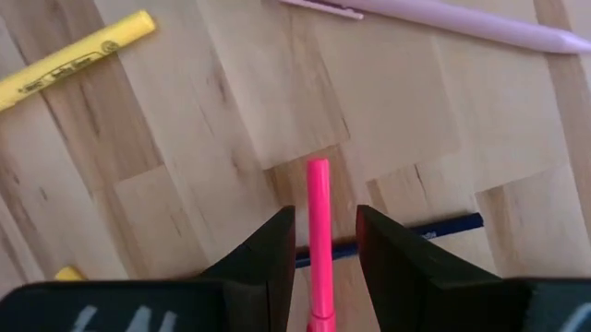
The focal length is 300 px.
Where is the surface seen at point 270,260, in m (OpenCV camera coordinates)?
(-0.007, 0.021, 0.065)

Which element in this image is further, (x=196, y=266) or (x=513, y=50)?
(x=196, y=266)

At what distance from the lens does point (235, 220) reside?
148mm

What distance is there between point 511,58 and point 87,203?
213 millimetres

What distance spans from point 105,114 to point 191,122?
4.3 centimetres

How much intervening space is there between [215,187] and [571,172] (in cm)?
16.7

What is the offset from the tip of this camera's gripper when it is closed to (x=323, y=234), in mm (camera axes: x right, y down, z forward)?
(-1, 10, 13)

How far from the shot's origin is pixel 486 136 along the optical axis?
0.448ft

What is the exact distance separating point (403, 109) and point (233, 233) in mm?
101

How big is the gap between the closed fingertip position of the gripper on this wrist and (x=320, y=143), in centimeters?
4.3

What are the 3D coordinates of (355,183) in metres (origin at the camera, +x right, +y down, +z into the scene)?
(0.026, 0.008, 0.143)

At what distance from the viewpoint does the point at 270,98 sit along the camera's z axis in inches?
5.46

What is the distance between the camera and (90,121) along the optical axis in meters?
0.144

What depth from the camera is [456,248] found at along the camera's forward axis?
14.5 centimetres

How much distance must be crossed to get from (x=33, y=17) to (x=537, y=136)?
0.783ft

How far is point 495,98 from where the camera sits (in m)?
0.134

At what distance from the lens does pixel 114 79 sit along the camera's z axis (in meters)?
0.141

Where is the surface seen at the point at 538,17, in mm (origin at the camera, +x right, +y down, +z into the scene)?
(103, -65, 128)

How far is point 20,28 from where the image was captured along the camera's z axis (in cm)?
13.8

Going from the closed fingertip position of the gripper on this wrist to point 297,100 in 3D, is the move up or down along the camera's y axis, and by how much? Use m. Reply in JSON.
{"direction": "up", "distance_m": 0.049}

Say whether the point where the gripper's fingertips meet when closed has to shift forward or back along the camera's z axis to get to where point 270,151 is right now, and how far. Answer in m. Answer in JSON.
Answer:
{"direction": "forward", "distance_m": 0.033}

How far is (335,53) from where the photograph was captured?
5.30 inches

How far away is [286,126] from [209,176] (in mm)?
45
